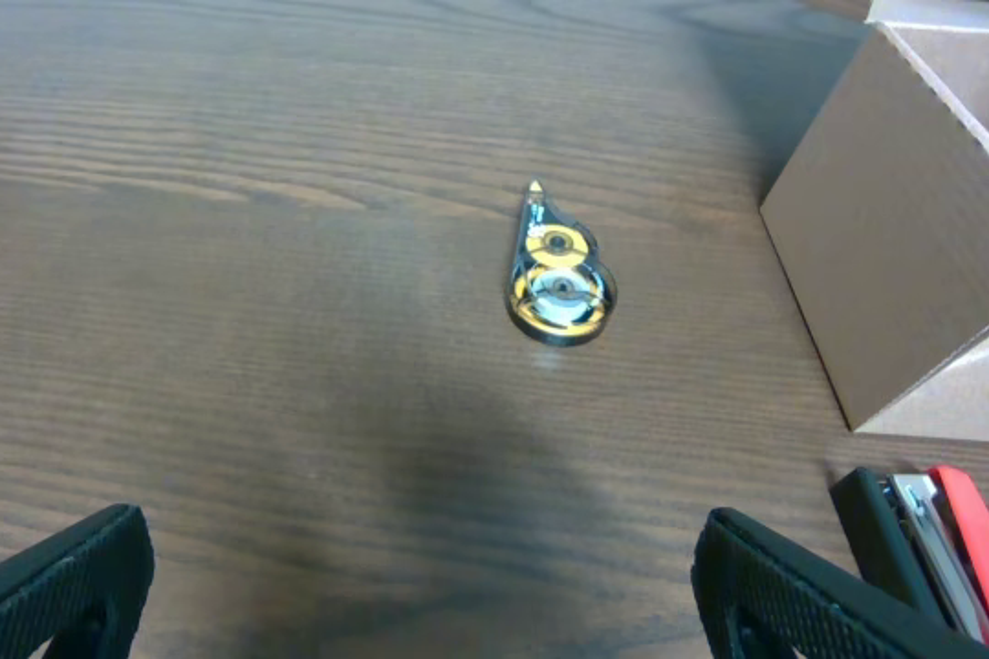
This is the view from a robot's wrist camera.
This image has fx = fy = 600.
### the box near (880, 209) or the tape roller closer to fingers
1. the box
2. the tape roller
2

